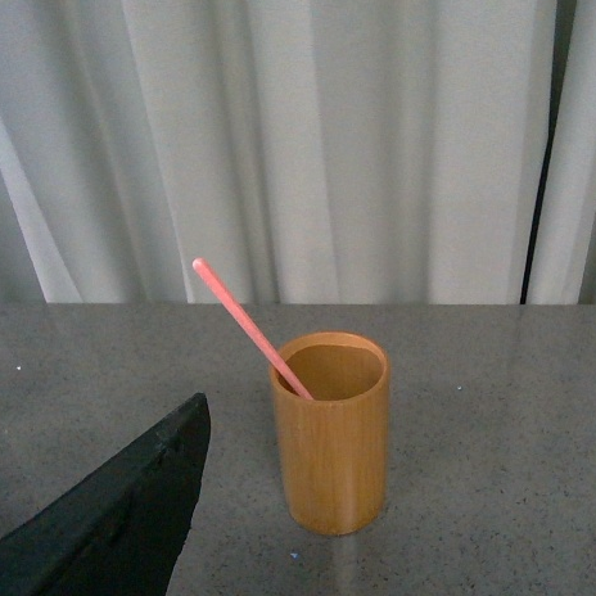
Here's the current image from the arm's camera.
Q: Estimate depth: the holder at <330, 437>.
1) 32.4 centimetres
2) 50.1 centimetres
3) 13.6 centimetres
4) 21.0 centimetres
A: 1
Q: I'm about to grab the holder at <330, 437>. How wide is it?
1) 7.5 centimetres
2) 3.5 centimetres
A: 1
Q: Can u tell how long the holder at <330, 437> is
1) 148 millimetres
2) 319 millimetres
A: 1
